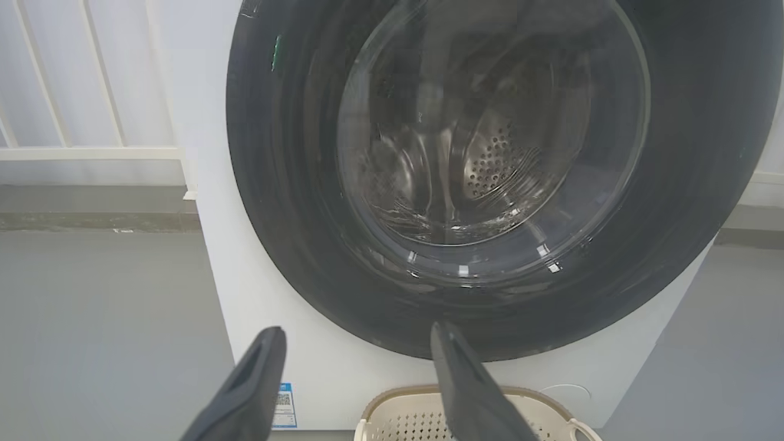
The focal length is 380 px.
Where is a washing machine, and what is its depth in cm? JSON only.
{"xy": [364, 117], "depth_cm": 37.0}
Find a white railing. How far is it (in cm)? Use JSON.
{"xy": [64, 152], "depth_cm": 104.7}
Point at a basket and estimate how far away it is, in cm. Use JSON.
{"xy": [402, 426], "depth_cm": 53.6}
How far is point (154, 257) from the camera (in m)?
1.014
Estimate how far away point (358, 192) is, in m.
0.403
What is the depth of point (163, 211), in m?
1.118
